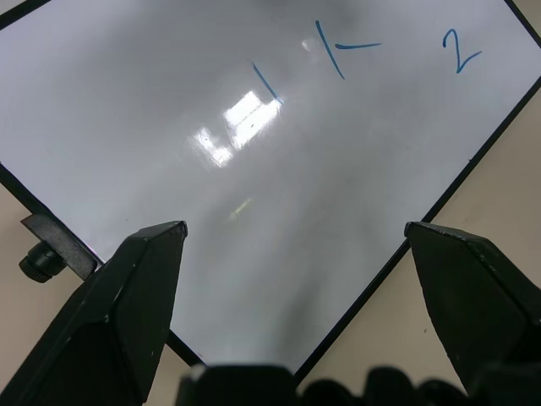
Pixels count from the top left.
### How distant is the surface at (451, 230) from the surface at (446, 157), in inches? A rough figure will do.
around 6 inches

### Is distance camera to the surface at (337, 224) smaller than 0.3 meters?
yes

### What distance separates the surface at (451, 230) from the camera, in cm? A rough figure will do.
around 9 centimeters

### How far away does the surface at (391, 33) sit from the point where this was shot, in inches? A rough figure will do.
around 8 inches

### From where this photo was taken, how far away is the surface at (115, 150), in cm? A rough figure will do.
around 15 centimeters

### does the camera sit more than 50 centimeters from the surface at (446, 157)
no

